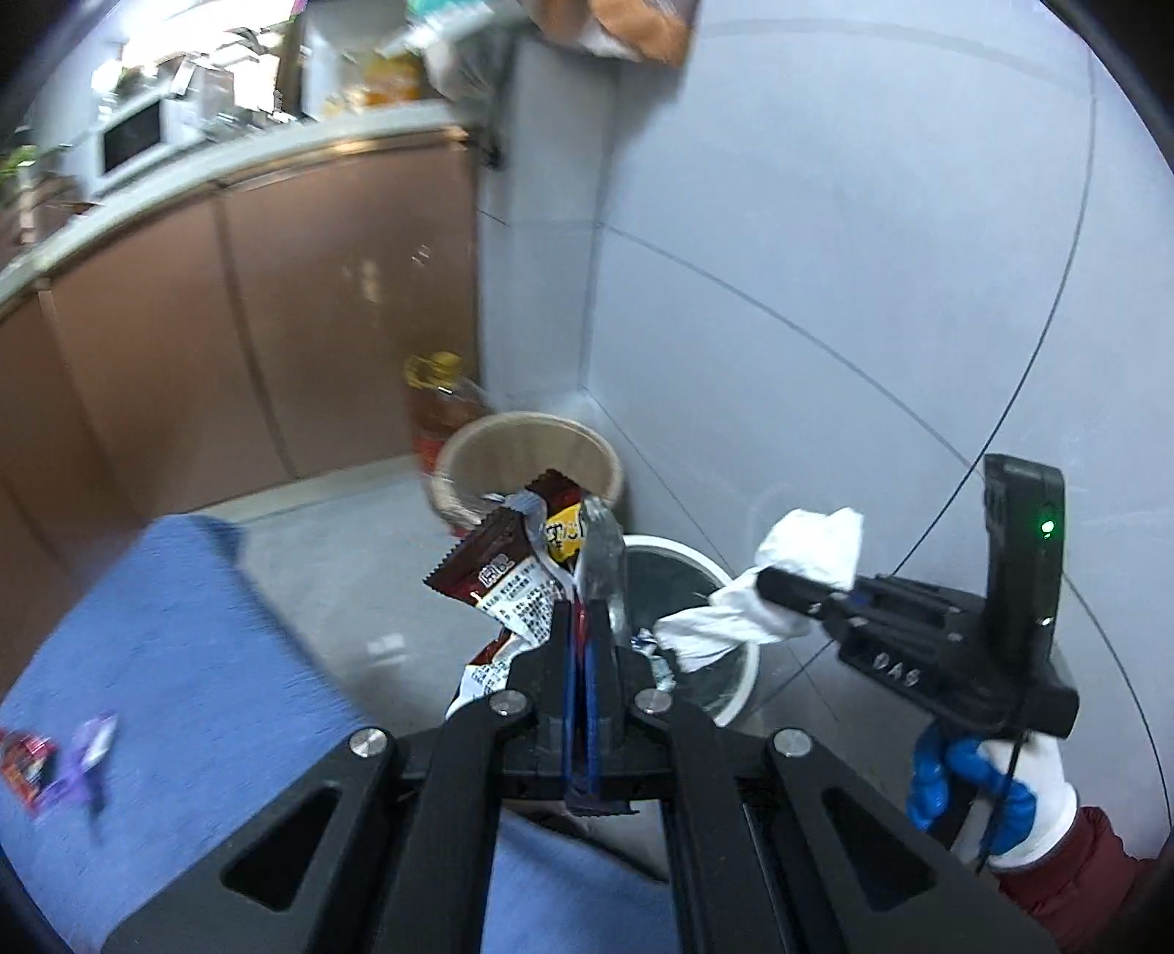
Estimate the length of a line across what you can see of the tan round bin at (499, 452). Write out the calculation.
Physical size ~ 28.3 cm
Opposite edges: (432, 479), (614, 451)
Apparent size = sqrt((614 - 432)**2 + (479 - 451)**2) = 184 px
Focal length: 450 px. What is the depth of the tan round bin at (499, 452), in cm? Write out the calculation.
Distance from the camera = focal length * physical size / apparent size = 450 * 28.3 / 184 = 69.2 cm
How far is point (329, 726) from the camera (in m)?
0.21
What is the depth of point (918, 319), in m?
0.24
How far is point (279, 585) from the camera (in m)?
0.76
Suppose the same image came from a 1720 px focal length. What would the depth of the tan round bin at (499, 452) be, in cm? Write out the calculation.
Distance from the camera = focal length * physical size / apparent size = 1720 * 28.3 / 184 = 264.5 cm
